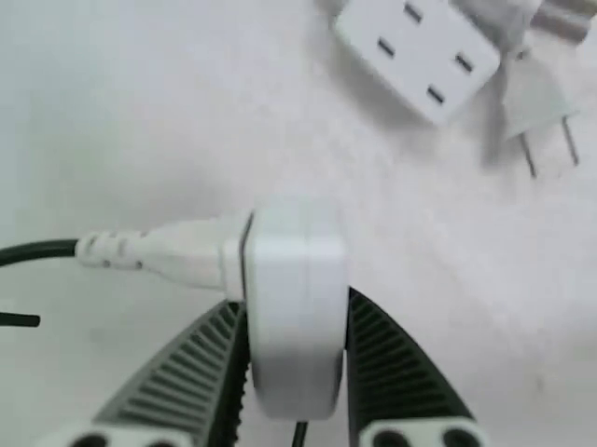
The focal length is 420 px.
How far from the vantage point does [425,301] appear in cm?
19.6

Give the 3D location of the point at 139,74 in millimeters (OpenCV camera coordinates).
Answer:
(-69, -65, 186)

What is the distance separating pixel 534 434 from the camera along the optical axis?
8.22 inches

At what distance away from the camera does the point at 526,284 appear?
7.16 inches

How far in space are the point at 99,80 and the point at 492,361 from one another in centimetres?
22.4

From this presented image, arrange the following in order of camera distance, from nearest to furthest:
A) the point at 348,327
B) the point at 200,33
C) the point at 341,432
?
the point at 348,327
the point at 200,33
the point at 341,432

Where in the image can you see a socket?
(294, 262)

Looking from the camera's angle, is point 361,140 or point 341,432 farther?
point 341,432

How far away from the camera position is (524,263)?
179 mm

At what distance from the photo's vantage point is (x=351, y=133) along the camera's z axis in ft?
0.576

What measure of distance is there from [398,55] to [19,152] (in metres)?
0.193

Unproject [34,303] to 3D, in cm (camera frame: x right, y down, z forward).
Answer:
(-16.0, 5.0, 25.8)

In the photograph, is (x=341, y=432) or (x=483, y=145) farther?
(x=341, y=432)

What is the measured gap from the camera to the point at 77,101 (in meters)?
0.198

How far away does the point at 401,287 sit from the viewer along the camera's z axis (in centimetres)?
19.6

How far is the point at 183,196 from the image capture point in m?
0.206

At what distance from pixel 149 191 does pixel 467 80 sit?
150mm

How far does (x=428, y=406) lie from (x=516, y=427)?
0.150 meters
